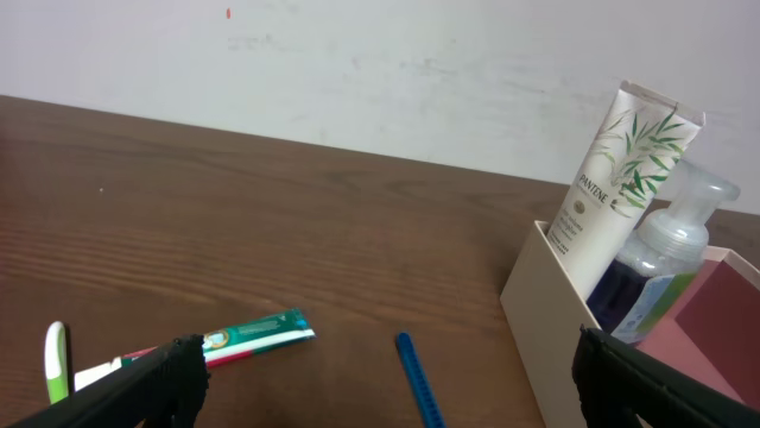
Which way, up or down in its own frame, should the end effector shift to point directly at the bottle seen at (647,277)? down
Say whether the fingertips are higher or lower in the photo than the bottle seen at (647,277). Lower.
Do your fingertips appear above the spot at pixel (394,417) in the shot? Yes.
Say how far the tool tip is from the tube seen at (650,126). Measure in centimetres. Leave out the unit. 23.3
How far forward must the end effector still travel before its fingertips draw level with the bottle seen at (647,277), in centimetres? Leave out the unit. 16.1
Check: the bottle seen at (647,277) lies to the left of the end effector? No.
